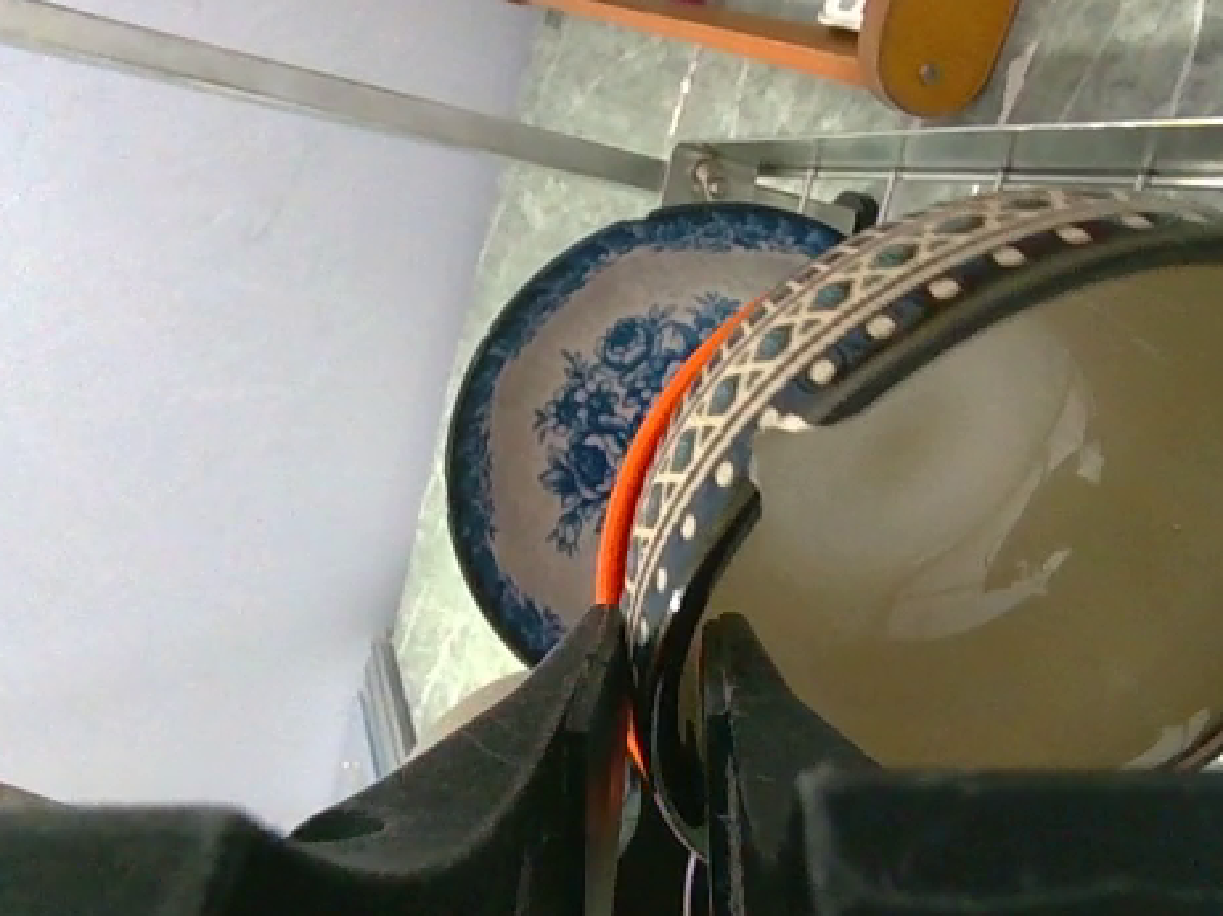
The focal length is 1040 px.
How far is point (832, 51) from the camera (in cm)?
32.4
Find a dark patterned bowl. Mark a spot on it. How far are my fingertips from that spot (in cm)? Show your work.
Where the fingertips would meet: at (689, 618), depth ~ 14.9 cm
Dark patterned bowl: at (575, 356), depth ~ 24.6 cm
Ahead = object depth - fingertip depth = 24.6 - 14.9 = 9.7 cm
Right of the fingertips ~ -2.9 cm
Down from the fingertips ~ -5.1 cm
Straight-line distance = sqrt(ahead**2 + right**2 + down**2) = sqrt(9.7**2 + (-2.9)**2 + (-5.1)**2) = 11.3 cm
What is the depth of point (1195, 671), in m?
0.17
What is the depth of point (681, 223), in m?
0.24
